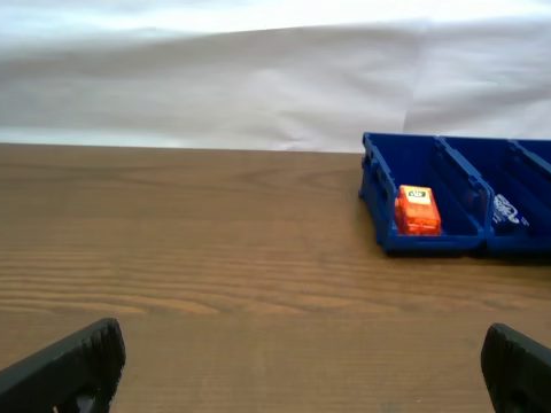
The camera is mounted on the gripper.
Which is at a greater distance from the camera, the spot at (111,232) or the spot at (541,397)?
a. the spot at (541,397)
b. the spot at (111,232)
b.
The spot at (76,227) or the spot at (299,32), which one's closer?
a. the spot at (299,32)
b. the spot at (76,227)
b.
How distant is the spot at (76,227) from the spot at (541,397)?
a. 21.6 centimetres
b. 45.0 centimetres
b.
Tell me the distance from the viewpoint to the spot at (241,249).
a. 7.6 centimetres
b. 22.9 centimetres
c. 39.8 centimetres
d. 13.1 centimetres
c.
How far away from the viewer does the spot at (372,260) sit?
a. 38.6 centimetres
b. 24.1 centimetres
a.
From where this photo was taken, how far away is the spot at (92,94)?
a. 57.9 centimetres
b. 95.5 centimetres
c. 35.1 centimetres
a.
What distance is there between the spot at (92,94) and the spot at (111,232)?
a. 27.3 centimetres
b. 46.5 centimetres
a.
